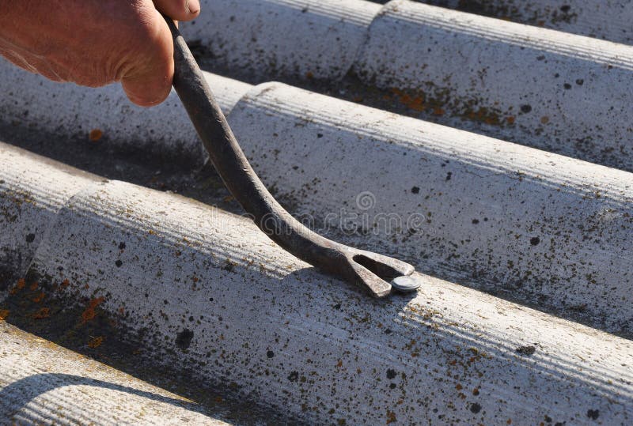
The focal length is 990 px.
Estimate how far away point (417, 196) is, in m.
0.643
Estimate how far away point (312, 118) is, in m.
0.690
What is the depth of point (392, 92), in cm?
75.5
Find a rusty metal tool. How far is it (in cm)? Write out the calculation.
Position in the image: (263, 198)
Opposite edges: (165, 18), (374, 295)
Span in the image = √((374 - 165)² + (295 - 18)²) = 347 px
True span ≈ 21.0 cm
Distance = focal length · true span / span in the image = 990 · 21.0 / 347 = 59.9 cm
